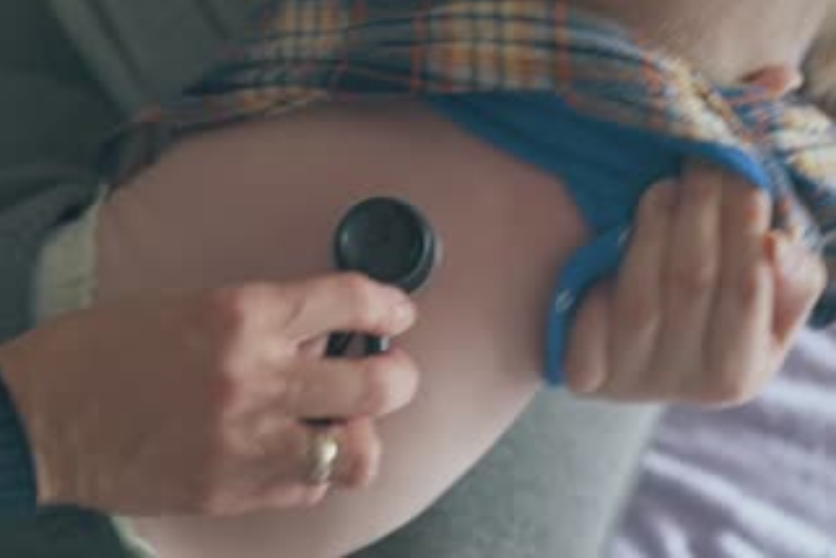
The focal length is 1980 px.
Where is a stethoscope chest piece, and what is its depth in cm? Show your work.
Position in the image: (385, 250)
Edge pixels: (341, 354), (401, 201)
Size in pixels = sqrt((401 - 341)^2 + (354 - 201)^2) = 164 px
Physical size: about 6.3 cm
Distance from the camera = focal length * physical size / size in pixels = 1980 * 6.3 / 164 = 76.1 cm
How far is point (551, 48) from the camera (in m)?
0.777
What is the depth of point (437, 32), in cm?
79.4
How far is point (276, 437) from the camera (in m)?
0.751
